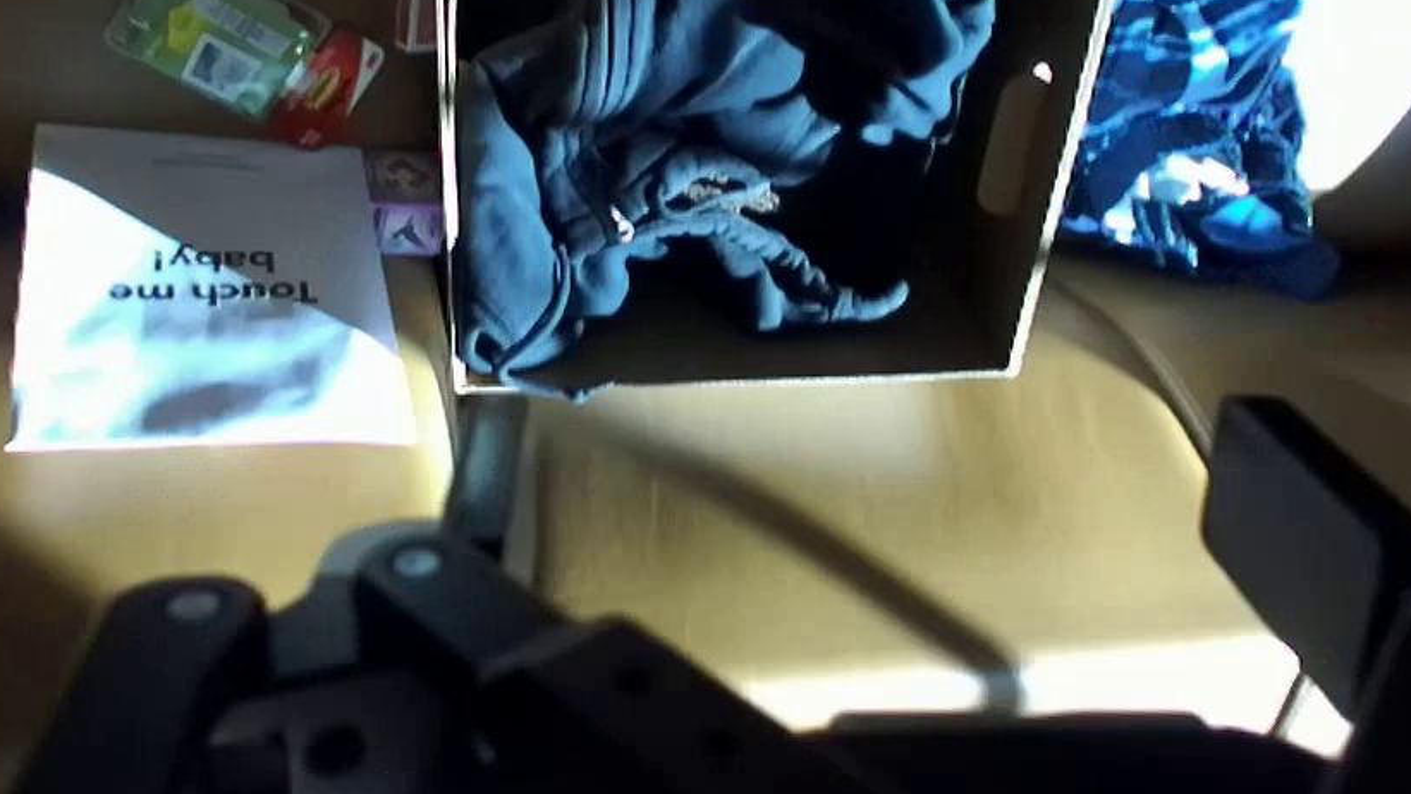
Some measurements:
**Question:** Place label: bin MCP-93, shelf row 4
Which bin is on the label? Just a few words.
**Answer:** Bin MCP-93

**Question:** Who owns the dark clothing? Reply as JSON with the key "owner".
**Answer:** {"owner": "can't tell from the photo"}

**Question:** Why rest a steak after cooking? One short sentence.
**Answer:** Resting helps the meat hold on to its juices when it is cut.

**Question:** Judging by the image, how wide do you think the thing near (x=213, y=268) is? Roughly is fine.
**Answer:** Just about 0.23 meters.

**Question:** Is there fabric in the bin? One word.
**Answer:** Yes

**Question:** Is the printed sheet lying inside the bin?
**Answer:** No, it's outside the bin.

